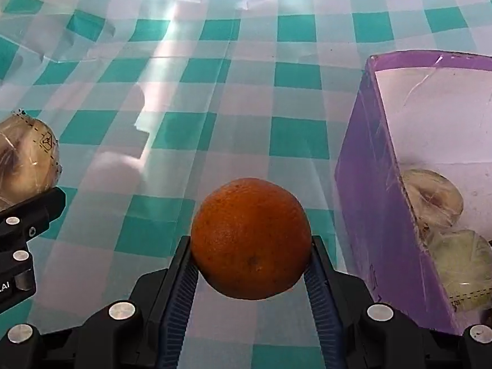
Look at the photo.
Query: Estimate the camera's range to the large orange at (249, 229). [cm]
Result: 9.7 centimetres
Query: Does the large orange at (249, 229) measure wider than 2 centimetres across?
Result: Yes
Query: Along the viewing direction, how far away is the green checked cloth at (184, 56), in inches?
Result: 17.3 inches
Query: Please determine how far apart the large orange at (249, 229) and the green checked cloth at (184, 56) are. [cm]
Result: 38.8 centimetres
